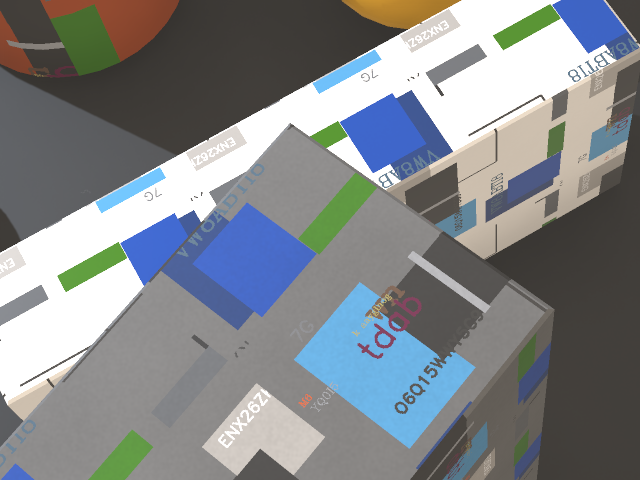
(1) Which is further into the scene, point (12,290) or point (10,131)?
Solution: Point (10,131).
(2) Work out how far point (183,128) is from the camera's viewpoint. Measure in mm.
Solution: 511 mm.
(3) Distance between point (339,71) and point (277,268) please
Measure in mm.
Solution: 154 mm.
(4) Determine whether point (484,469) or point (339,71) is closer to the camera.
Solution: Point (484,469).
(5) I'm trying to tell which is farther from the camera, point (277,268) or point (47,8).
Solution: Point (47,8).
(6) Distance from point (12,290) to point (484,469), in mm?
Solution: 152 mm.
